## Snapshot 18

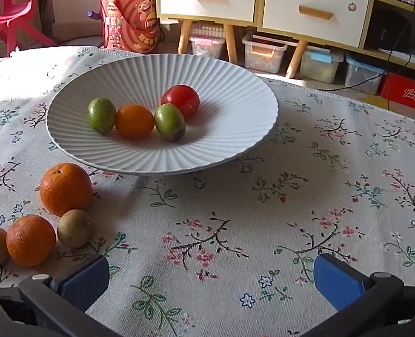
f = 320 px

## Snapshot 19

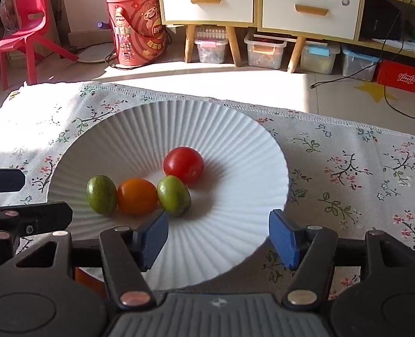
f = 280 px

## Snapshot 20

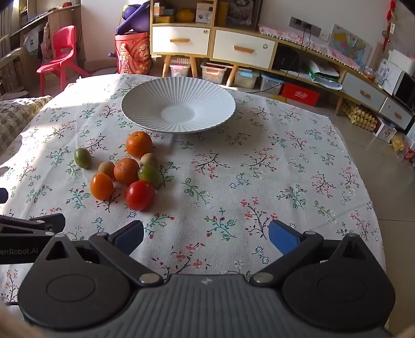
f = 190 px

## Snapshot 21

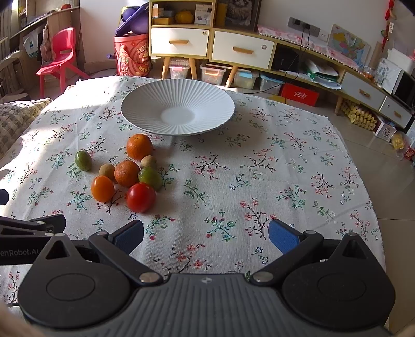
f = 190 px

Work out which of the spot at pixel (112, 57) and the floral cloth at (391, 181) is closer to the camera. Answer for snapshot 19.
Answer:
the floral cloth at (391, 181)
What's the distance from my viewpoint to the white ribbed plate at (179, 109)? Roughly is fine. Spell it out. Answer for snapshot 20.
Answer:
thirty-seven centimetres
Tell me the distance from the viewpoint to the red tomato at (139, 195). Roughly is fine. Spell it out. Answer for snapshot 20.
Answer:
twenty-one centimetres
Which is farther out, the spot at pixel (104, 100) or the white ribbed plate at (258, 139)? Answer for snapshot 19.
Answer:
the spot at pixel (104, 100)
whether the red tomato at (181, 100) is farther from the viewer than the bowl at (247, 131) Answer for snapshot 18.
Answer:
yes
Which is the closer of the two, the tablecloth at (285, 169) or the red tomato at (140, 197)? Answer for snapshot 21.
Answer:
the red tomato
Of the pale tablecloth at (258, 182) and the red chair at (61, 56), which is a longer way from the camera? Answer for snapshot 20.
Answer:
the red chair
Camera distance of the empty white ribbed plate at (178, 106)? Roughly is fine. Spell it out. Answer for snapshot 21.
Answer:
thirty-eight centimetres
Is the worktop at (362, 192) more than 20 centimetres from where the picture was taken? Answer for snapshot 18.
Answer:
yes
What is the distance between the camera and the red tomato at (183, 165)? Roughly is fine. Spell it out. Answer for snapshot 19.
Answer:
twenty-five centimetres
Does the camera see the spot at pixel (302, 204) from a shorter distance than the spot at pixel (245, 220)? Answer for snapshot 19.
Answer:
no
